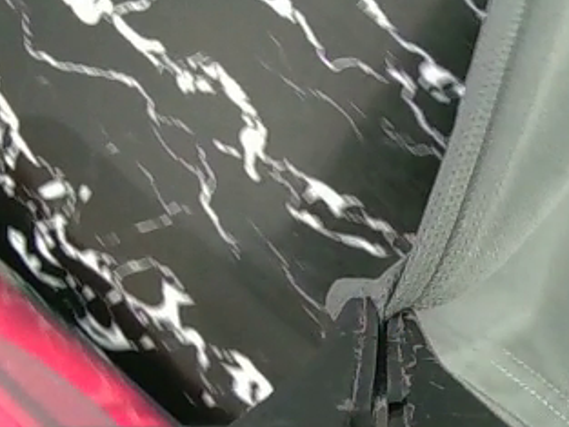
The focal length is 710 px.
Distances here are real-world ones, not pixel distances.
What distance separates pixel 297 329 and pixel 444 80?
12.1 centimetres

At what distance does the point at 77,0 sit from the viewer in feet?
1.08

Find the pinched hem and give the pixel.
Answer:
[397, 287]

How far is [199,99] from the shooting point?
12.34 inches

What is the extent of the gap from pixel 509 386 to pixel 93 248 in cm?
19.6

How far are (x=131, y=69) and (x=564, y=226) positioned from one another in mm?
196

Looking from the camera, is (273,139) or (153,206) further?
(153,206)

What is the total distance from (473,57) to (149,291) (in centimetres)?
17.6

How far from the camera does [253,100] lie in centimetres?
30.4

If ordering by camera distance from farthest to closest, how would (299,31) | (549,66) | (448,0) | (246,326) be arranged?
(246,326) > (299,31) > (448,0) > (549,66)

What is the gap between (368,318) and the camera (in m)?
0.13

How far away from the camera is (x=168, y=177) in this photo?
322 mm

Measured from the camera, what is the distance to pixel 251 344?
315 millimetres

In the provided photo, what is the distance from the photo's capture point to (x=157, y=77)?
0.32m

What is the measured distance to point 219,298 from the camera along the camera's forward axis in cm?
31.9

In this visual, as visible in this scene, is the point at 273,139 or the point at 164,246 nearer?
the point at 273,139

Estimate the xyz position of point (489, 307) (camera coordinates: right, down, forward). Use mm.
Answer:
(80, 37, 268)

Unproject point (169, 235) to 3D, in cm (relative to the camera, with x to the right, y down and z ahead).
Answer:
(-4.9, 1.0, 32.5)
